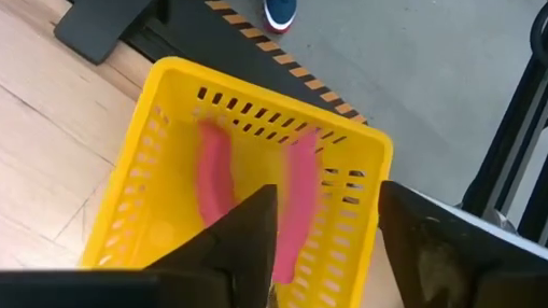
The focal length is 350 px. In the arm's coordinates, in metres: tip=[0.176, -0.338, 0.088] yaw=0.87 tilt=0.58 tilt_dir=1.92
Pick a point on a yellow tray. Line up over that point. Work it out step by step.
Yellow tray: at (149, 222)
Going straight down, the gripper lands at: (287, 193)
Gap right in the picture ≈ -0.062 m
Gap up in the picture ≈ -0.015 m
Picture right, in the arm's axes = (cos(yaw), sin(yaw)) = (cos(0.87), sin(0.87)) = (0.645, 0.764)
Picture up, in the arm's axes = (-sin(yaw), cos(yaw)) = (-0.764, 0.645)
Move = gap right × picture right + gap up × picture up = -0.062 × (0.645, 0.764) + (-0.015) × (-0.764, 0.645) = (-0.029, -0.057) m
Goal = tip + move = (0.176, -0.338) + (-0.029, -0.057) = (0.147, -0.395) m
Length of the move = √((-0.029)² + (-0.057)²) = 0.064 m
Lined up before moving (within 0.02 m)? 0.064 ≥ 0.02, so no
